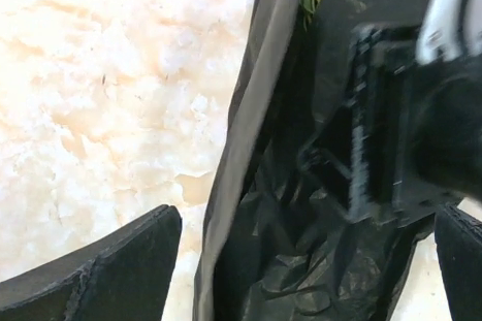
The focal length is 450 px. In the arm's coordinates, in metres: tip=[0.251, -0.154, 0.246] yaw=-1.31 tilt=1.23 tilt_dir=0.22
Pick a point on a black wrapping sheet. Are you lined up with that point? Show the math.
Black wrapping sheet: pixel (299, 278)
Going straight down, the gripper lands at: (273, 276)
Gap right in the image ≈ 0.019 m
Gap up in the image ≈ -0.001 m
Image right, in the arm's axes = (cos(yaw), sin(yaw)) = (cos(-1.31), sin(-1.31)) = (0.258, -0.966)
Image up, in the arm's axes = (-sin(yaw), cos(yaw)) = (0.966, 0.258)
Move = gap right × image right + gap up × image up = 0.019 × (0.258, -0.966) + (-0.001) × (0.966, 0.258) = (0.004, -0.019) m
Goal = tip + move = (0.251, -0.154) + (0.004, -0.019) = (0.255, -0.173) m
Length of the move = √(0.004² + (-0.019)²) = 0.019 m
Lined up (within 0.02 m)? 0.019 < 0.02, so yes
